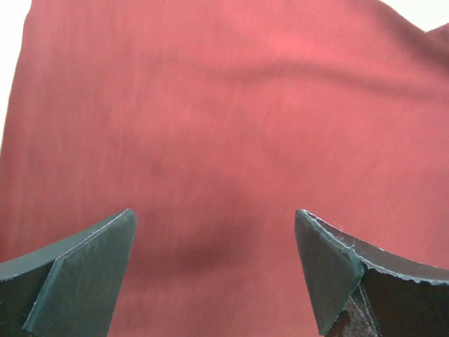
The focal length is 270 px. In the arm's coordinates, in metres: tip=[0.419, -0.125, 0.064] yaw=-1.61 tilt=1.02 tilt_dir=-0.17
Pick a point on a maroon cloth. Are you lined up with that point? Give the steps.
Maroon cloth: pixel (212, 117)
Going straight down, the gripper lands at: (201, 216)
Gap right in the image ~ 0.007 m
Gap up in the image ~ 0.074 m
Image right, in the arm's axes = (cos(yaw), sin(yaw)) = (cos(-1.61), sin(-1.61)) = (-0.039, -0.999)
Image up, in the arm's axes = (-sin(yaw), cos(yaw)) = (0.999, -0.039)
Move = gap right * image right + gap up * image up = 0.007 * (-0.039, -0.999) + 0.074 * (0.999, -0.039) = (0.074, -0.010) m
Target = tip + move = (0.419, -0.125) + (0.074, -0.010) = (0.493, -0.135) m
Length of the move = sqrt(0.074**2 + (-0.010)**2) = 0.075 m
Lined up (within 0.02 m)? 0.075 >= 0.02, so no
